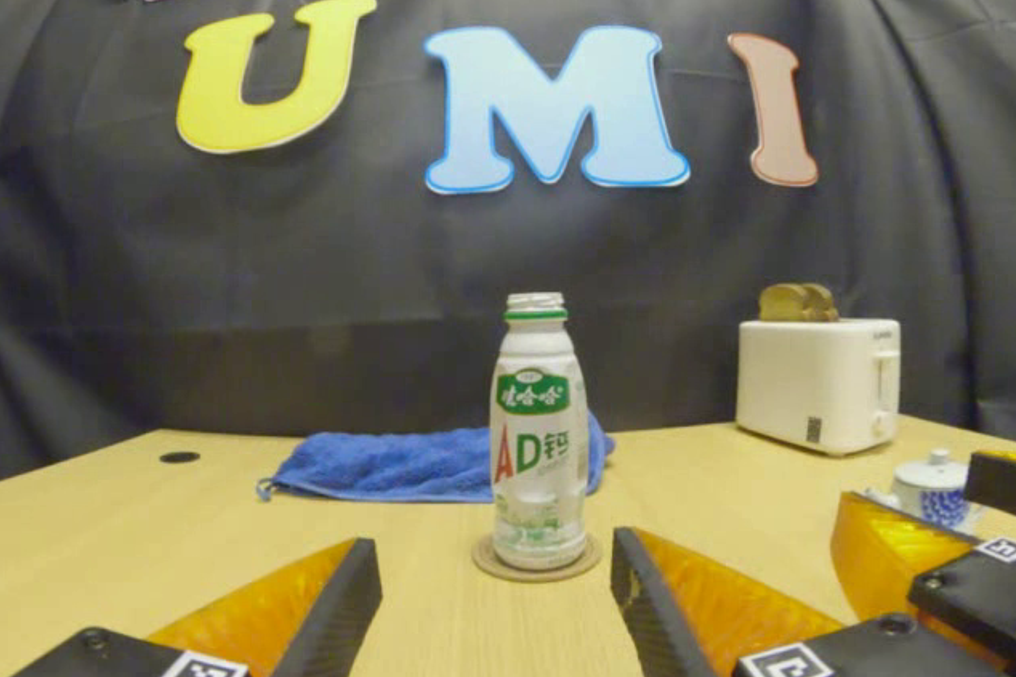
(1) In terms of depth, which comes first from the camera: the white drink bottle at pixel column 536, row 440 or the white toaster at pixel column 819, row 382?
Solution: the white drink bottle
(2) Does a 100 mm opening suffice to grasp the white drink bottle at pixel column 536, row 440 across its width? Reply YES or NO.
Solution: YES
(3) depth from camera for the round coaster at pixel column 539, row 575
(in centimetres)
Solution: 31.8 cm
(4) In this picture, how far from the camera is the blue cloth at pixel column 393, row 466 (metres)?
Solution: 0.513 m
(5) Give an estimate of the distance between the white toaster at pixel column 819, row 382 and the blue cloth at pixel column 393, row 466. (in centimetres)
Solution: 48.6 cm
